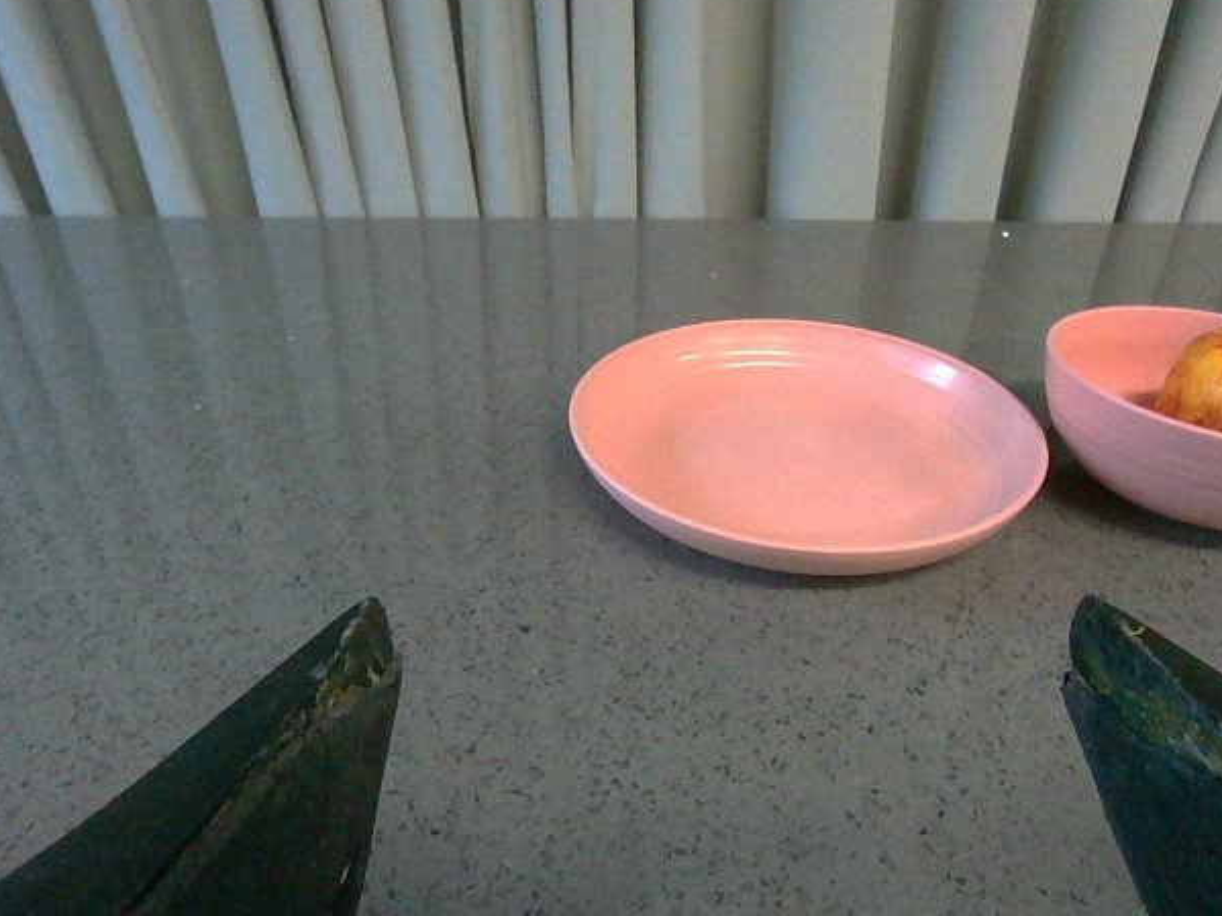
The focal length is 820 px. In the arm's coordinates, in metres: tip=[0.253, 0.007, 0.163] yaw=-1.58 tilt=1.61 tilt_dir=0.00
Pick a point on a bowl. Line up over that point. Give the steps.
Bowl: pixel (1174, 458)
Spot straight below the gripper: below the image
Gap right in the image ≈ 0.176 m
Gap up in the image ≈ 0.165 m
Image right, in the arm's axes = (cos(yaw), sin(yaw)) = (cos(-1.58), sin(-1.58)) = (-0.009, -1.000)
Image up, in the arm's axes = (-sin(yaw), cos(yaw)) = (1.000, -0.009)
Move = gap right × image right + gap up × image up = 0.176 × (-0.009, -1.000) + 0.165 × (1.000, -0.009) = (0.163, -0.177) m
Target = tip + move = (0.253, 0.007) + (0.163, -0.177) = (0.416, -0.170) m
Length of the move = √(0.163² + (-0.177)²) = 0.241 m
Lined up to begin with (within 0.02 m)? 0.241 ≥ 0.02, so no
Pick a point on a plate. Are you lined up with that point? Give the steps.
Plate: pixel (804, 449)
Spot straight below the gripper: below the image
Gap right in the image ≈ 0.065 m
Gap up in the image ≈ 0.236 m
Image right, in the arm's axes = (cos(yaw), sin(yaw)) = (cos(-1.58), sin(-1.58)) = (-0.009, -1.000)
Image up, in the arm's axes = (-sin(yaw), cos(yaw)) = (1.000, -0.009)
Move = gap right × image right + gap up × image up = 0.065 × (-0.009, -1.000) + 0.236 × (1.000, -0.009) = (0.235, -0.067) m
Target = tip + move = (0.253, 0.007) + (0.235, -0.067) = (0.488, -0.060) m
Length of the move = √(0.235² + (-0.067)²) = 0.244 m
Lined up (within 0.02 m)? 0.244 ≥ 0.02, so no
